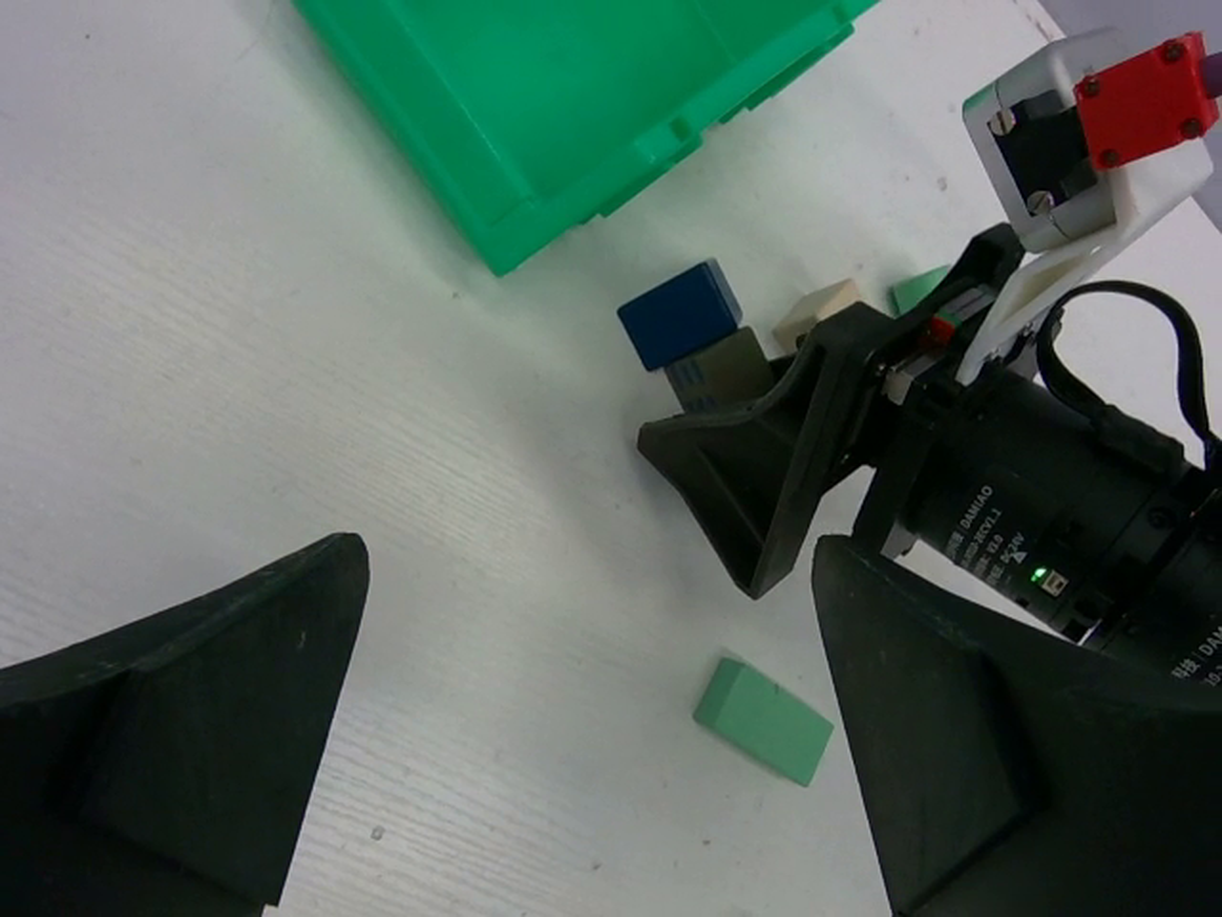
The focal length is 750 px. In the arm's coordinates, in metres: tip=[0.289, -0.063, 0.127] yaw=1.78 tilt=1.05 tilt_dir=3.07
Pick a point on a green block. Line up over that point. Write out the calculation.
Green block: pixel (764, 719)
Where the gripper would land: (436, 582)
Error right in the picture ≈ 0.135 m
Error up in the picture ≈ -0.056 m
Picture right, in the arm's axes = (cos(yaw), sin(yaw)) = (cos(1.78), sin(1.78)) = (-0.208, 0.978)
Picture up, in the arm's axes = (-sin(yaw), cos(yaw)) = (-0.978, -0.208)
Move = error right * picture right + error up * picture up = 0.135 * (-0.208, 0.978) + (-0.056) * (-0.978, -0.208) = (0.027, 0.144) m
Target = tip + move = (0.289, -0.063) + (0.027, 0.144) = (0.316, 0.081) m
Length of the move = sqrt(0.027^2 + 0.144^2) = 0.147 m
Lined up before moving (within 0.02 m)? 0.147 >= 0.02, so no
